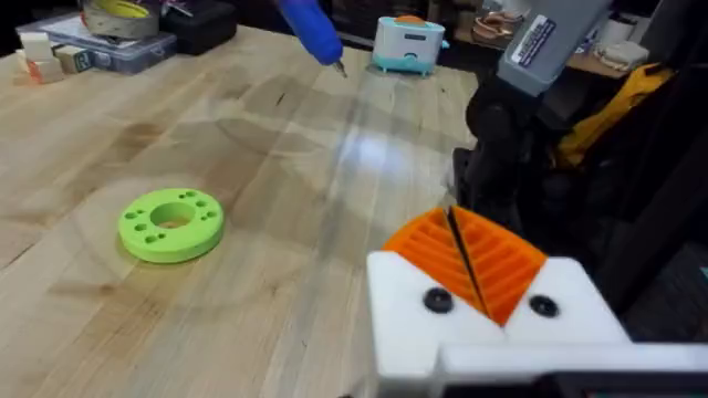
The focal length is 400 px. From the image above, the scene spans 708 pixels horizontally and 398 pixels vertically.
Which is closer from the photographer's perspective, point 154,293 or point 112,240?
point 154,293

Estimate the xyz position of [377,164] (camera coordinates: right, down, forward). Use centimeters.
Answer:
(3.5, -5.1, 53.1)

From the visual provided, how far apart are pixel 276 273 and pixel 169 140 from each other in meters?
0.25

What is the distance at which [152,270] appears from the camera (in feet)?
1.12

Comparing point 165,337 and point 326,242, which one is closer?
point 165,337

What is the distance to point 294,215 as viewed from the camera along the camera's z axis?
1.392ft

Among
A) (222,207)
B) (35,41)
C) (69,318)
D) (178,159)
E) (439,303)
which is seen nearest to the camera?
(439,303)

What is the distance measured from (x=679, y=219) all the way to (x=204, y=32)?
0.75 meters

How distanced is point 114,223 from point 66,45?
0.41 meters

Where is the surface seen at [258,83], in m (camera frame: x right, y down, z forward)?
(-0.155, -0.201, 0.676)

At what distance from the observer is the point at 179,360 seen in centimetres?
28.2

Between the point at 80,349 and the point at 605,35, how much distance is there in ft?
7.47

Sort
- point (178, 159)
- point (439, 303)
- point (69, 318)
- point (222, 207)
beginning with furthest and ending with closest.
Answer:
point (178, 159)
point (222, 207)
point (69, 318)
point (439, 303)

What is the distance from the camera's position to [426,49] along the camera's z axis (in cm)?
79.2

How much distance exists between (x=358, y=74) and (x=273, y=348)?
605 mm

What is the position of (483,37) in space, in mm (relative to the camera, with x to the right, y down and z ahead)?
(625, -779, 1892)

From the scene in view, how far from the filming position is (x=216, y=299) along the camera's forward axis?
12.87 inches

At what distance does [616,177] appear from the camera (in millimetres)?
1308

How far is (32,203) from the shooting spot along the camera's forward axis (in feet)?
1.25

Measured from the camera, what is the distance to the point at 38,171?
1.369 feet

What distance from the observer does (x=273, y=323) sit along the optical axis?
31.7 centimetres

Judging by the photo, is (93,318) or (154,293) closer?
(93,318)

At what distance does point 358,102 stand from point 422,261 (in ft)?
1.90
